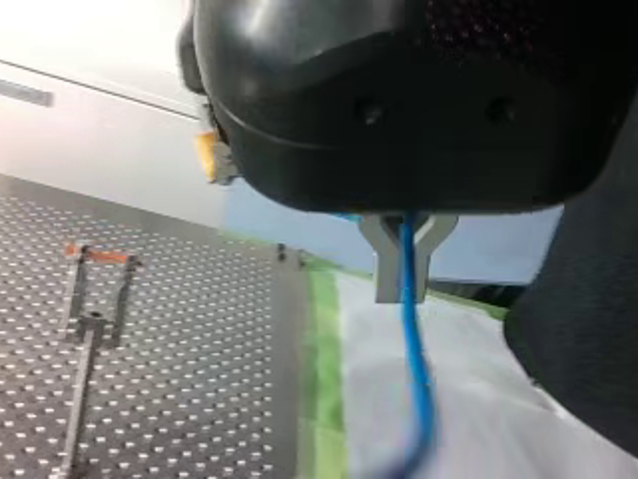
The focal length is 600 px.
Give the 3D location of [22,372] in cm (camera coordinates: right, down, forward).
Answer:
(-22.4, 10.1, 47.3)

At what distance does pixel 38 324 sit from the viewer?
0.53m

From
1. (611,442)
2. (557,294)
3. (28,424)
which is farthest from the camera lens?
(557,294)

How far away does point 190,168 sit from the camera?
1.29 meters

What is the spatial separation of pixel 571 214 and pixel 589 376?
8.55 inches

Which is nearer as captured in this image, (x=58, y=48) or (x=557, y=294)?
(x=557, y=294)

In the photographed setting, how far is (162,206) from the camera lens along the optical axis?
1311 mm

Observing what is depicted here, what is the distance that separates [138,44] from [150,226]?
589mm

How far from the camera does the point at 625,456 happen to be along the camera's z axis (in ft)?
2.13

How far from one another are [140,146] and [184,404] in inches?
33.97

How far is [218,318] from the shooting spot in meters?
0.62

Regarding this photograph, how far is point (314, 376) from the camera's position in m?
0.58

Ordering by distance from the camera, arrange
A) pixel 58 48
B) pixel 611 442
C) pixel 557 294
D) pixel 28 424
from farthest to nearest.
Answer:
1. pixel 58 48
2. pixel 557 294
3. pixel 611 442
4. pixel 28 424

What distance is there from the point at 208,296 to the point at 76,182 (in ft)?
2.35

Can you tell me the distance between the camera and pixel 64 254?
0.65 meters

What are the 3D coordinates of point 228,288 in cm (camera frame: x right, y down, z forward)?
(-10.2, 5.5, 69.0)

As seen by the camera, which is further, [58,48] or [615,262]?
[58,48]

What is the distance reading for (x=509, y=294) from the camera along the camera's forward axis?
90.9 centimetres

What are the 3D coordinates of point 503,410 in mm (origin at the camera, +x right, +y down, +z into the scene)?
(207, 192, 665)

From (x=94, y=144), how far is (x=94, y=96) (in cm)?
9.2

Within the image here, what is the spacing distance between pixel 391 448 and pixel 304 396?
0.296 ft

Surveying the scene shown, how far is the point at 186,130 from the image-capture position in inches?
49.64

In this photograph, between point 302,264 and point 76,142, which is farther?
point 76,142
